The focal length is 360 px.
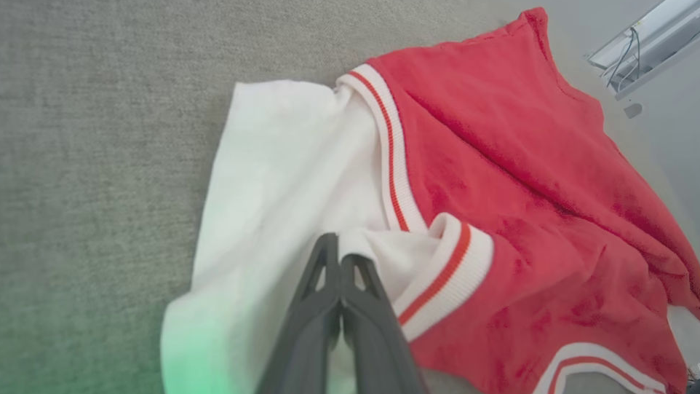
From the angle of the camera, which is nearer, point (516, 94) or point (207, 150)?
point (207, 150)

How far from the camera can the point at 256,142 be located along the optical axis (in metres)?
0.107

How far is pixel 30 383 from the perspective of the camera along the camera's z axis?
0.069 metres

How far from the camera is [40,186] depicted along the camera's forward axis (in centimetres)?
8.1

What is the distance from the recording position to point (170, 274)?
3.50 inches

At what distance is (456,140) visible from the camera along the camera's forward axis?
0.560 ft

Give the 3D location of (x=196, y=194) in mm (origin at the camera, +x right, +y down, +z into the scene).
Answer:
(-43, -1, 100)

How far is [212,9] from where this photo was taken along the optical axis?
0.426 feet

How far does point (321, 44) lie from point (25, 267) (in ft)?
0.420

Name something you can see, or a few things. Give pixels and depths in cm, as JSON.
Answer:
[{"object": "sleeve", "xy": [289, 172], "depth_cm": 10.9}]

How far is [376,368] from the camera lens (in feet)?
0.209

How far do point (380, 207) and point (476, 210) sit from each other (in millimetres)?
55

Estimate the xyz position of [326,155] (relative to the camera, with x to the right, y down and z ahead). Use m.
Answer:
(-0.008, -0.014, 0.116)

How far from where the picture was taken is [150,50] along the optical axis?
4.31 inches

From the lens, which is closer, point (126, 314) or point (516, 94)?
point (126, 314)

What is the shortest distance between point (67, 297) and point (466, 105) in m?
0.171

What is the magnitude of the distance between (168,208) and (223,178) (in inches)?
0.66

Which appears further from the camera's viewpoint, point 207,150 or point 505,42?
point 505,42
